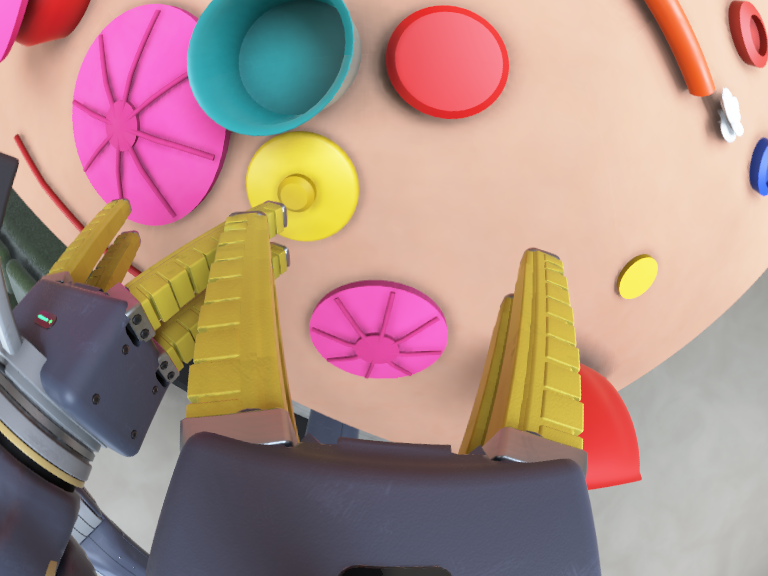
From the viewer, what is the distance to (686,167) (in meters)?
0.199

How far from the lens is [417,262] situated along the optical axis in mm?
315

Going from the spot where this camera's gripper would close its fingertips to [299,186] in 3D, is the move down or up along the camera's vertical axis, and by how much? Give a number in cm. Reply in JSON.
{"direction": "up", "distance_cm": 7.7}

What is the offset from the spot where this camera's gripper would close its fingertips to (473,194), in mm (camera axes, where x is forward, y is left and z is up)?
(116, -79, 75)

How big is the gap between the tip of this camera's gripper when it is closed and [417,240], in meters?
0.158

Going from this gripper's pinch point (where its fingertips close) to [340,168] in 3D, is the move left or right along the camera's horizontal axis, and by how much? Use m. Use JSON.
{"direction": "left", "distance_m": 0.043}

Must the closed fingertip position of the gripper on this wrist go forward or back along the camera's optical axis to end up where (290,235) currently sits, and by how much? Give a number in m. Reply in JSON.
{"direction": "forward", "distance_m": 0.145}

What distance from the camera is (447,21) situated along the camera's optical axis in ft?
0.496

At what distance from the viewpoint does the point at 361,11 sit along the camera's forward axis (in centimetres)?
16.3

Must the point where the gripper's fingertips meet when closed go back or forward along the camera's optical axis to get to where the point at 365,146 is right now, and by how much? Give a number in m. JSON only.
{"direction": "forward", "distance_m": 0.094}

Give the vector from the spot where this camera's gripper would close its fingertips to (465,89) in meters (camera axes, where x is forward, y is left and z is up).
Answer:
(0.038, -0.056, 0.137)

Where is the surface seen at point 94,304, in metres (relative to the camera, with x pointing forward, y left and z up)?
(0.079, 0.116, -0.007)

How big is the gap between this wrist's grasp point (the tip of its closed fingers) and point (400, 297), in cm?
18.5

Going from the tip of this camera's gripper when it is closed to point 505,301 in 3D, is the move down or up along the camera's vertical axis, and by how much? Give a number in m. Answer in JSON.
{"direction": "down", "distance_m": 0.019}

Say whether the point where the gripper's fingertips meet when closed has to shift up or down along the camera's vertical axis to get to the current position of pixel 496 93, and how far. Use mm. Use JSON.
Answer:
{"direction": "up", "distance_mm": 138}

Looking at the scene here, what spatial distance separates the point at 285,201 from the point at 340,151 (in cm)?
6.7

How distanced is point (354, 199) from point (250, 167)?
0.105m

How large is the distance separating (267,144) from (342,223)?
0.105 m

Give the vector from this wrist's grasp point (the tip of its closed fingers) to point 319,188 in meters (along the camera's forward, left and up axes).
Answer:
(0.112, 0.064, 0.079)

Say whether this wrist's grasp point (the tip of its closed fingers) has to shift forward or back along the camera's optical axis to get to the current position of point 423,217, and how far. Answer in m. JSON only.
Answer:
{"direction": "forward", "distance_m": 0.135}
